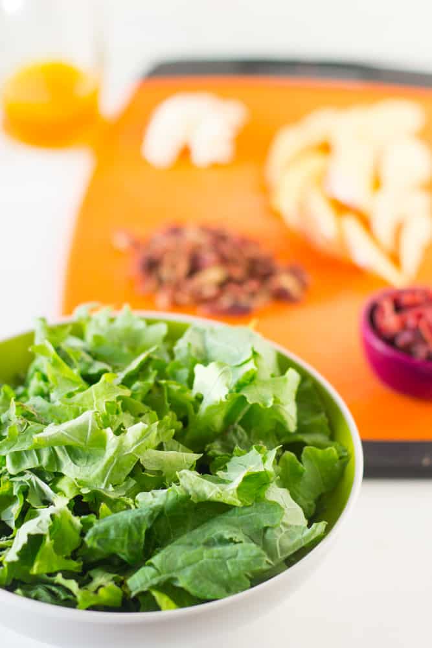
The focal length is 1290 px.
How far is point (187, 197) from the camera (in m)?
0.854
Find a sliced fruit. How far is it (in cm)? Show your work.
Location: (320, 219)
Endpoints: (309, 185), (333, 254)
Size in pixels = sqrt((333 - 309)**2 + (254 - 185)**2) = 73 px
True size ~ 4.5 cm
Distance from the camera = focal length * true size / size in pixels = 1290 * 4.5 / 73 = 79.5 cm
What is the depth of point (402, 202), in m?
0.812
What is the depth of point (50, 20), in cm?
88.2
